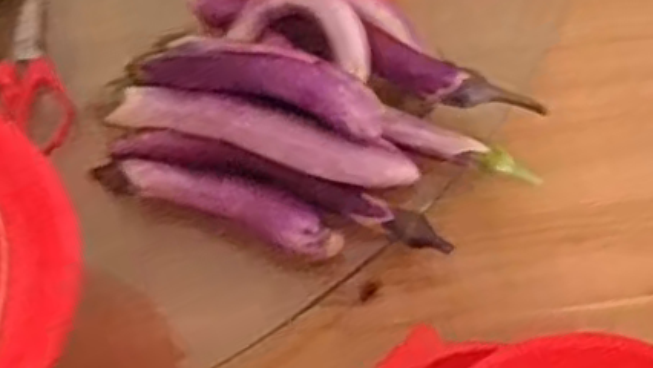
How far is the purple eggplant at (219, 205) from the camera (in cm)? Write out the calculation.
Edges: (111, 160), (343, 245)
Physical span ≈ 14.8 cm
Span in the image = √((343 - 111)² + (245 - 160)²) = 247 px
Focal length ≈ 910 px
Distance = focal length · physical span / span in the image = 910 · 14.8 / 247 = 54.5 cm
